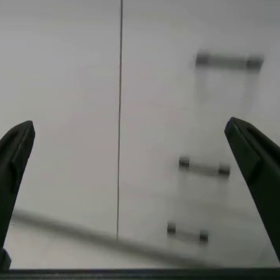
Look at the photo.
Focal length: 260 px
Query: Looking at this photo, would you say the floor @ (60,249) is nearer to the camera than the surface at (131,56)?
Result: no
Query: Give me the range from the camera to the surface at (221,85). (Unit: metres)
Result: 0.475m
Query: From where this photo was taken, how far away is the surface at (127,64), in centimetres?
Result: 48.5cm
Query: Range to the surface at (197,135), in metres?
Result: 0.531m
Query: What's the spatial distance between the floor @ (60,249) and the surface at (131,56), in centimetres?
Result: 64.6cm
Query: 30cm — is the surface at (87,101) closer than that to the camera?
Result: no
